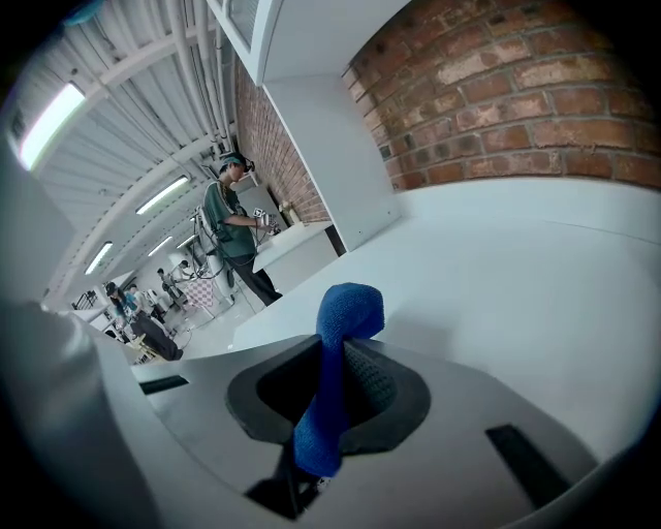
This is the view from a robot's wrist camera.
**Looking at this photo, what's the depth of the spot at x=260, y=124?**
1099 mm

**How far back from the lens is the spot @ x=349, y=305?**
110 mm

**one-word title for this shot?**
Gripping

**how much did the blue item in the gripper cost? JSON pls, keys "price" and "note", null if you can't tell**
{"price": null, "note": "can't tell the price from a photo"}

**Which is more close to camera, the spot at x=422, y=162 or the spot at x=276, y=273?**
the spot at x=422, y=162

**How far into the scene is the spot at x=333, y=324, counting from the camera?**
101 mm

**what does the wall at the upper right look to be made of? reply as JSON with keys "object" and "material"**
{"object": "wall", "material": "brick"}

